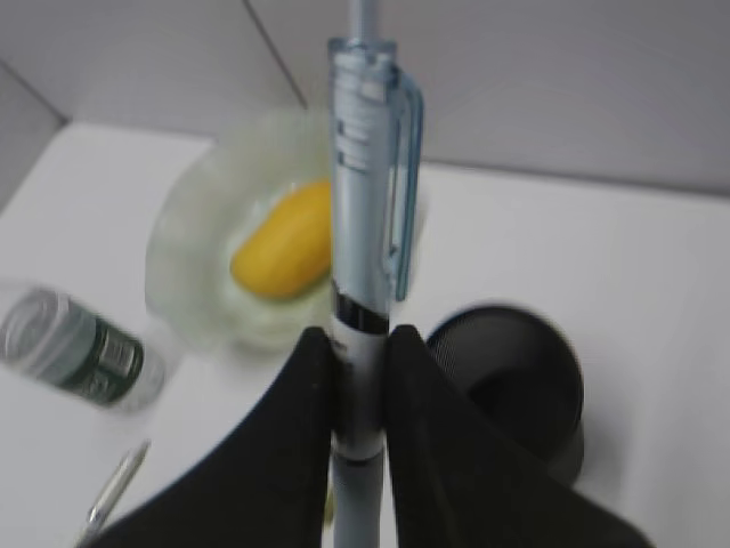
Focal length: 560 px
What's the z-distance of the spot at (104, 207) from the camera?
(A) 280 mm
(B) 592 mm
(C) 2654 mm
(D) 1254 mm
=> B
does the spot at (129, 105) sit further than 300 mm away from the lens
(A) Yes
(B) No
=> A
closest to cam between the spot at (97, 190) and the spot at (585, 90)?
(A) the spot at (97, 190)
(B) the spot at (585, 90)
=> B
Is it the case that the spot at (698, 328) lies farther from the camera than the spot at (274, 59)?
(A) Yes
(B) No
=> B
